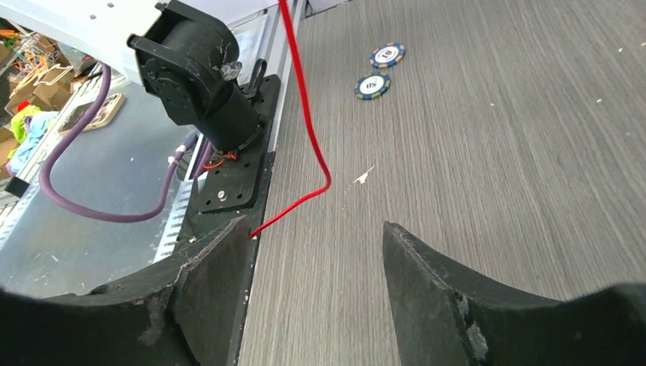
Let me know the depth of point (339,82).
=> 40.6 centimetres
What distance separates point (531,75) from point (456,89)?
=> 6.1 centimetres
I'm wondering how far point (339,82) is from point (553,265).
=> 28.3 centimetres
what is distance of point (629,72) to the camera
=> 26.6 centimetres
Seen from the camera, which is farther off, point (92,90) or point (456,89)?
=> point (92,90)
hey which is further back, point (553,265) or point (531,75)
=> point (531,75)
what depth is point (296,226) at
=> 31.4 centimetres
